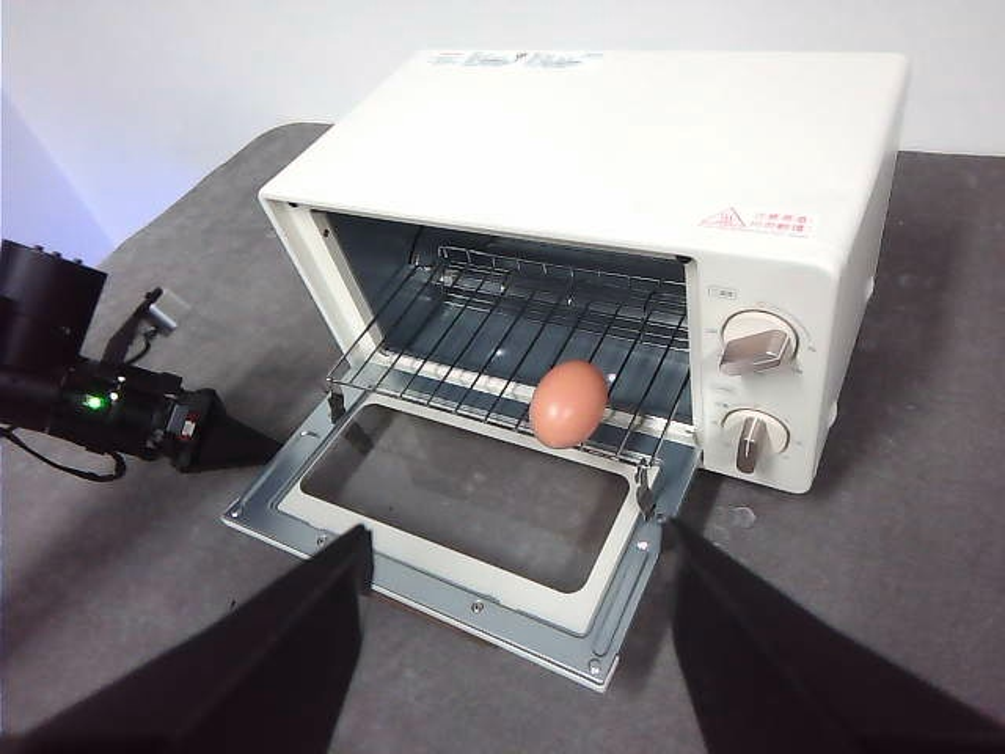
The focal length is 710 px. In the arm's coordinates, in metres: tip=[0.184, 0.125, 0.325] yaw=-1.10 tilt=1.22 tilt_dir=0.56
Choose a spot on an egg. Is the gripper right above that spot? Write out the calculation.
Egg: at (570, 393)
Going straight down, the gripper lands: below the picture
Offset right in the picture ≈ -0.014 m
Offset up in the picture ≈ 0.234 m
Picture right, in the arm's axes = (cos(yaw), sin(yaw)) = (cos(-1.10), sin(-1.10)) = (0.454, -0.891)
Picture up, in the arm's axes = (-sin(yaw), cos(yaw)) = (0.891, 0.454)
Move = offset right × picture right + offset up × picture up = -0.014 × (0.454, -0.891) + 0.234 × (0.891, 0.454) = (0.202, 0.119) m
Goal = tip + move = (0.184, 0.125) + (0.202, 0.119) = (0.386, 0.244) m
Distance to move = √(0.202² + 0.119²) = 0.234 m
Lined up (within 0.02 m)? 0.234 ≥ 0.02, so no
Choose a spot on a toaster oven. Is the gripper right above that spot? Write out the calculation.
Toaster oven: at (661, 219)
Going straight down, the gripper lands: below the picture
Offset right in the picture ≈ 0.053 m
Offset up in the picture ≈ 0.242 m
Picture right, in the arm's axes = (cos(yaw), sin(yaw)) = (cos(-1.10), sin(-1.10)) = (0.454, -0.891)
Picture up, in the arm's axes = (-sin(yaw), cos(yaw)) = (0.891, 0.454)
Move = offset right × picture right + offset up × picture up = 0.053 × (0.454, -0.891) + 0.242 × (0.891, 0.454) = (0.240, 0.063) m
Goal = tip + move = (0.184, 0.125) + (0.240, 0.063) = (0.424, 0.188) m
Distance to move = √(0.240² + 0.063²) = 0.248 m
Lined up (within 0.02 m)? 0.248 ≥ 0.02, so no
